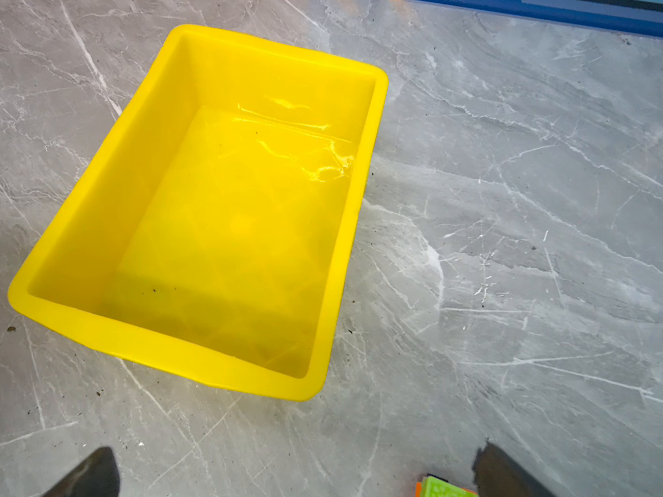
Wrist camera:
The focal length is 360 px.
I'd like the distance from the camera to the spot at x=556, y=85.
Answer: Roughly 43.1 cm.
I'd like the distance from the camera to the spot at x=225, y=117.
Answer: Roughly 34.7 cm.
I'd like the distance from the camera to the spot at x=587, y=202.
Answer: Roughly 35.9 cm.
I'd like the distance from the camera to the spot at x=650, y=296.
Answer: Roughly 32.1 cm.
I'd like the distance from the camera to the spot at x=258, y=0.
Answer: Roughly 44.5 cm.
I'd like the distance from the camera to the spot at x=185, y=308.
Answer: Roughly 26.1 cm.
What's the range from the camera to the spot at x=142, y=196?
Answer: 27.9 cm, roughly.
